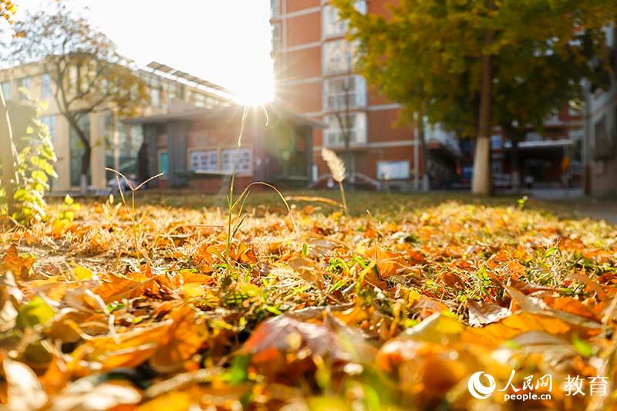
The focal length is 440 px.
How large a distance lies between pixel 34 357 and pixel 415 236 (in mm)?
2029

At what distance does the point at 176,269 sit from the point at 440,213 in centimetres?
371

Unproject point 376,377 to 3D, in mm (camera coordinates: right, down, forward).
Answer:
(79, 199, 509)

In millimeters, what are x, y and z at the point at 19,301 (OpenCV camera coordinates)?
(-512, 171, 782)

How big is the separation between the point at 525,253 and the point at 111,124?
29.2 metres

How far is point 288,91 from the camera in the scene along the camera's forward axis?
99.9 feet

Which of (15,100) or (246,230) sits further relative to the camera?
(15,100)

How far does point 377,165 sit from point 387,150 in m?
1.13

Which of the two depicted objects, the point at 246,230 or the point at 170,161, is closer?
the point at 246,230

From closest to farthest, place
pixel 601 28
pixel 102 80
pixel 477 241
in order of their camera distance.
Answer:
1. pixel 477 241
2. pixel 601 28
3. pixel 102 80

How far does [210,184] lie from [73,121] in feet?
17.1

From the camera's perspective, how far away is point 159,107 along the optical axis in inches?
778

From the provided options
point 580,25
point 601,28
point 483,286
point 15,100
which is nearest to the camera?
point 483,286

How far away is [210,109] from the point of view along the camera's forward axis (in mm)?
15430

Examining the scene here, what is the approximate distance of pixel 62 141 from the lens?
28.7 metres

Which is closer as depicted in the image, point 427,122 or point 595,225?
point 595,225

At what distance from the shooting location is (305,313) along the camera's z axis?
855mm

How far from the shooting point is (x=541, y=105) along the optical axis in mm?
13016

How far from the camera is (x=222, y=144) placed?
1639cm

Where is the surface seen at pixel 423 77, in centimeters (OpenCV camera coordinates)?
(313, -347, 1196)

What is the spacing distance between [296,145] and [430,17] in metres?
9.74

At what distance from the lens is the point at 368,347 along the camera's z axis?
646mm

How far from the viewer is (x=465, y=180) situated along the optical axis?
37219 millimetres
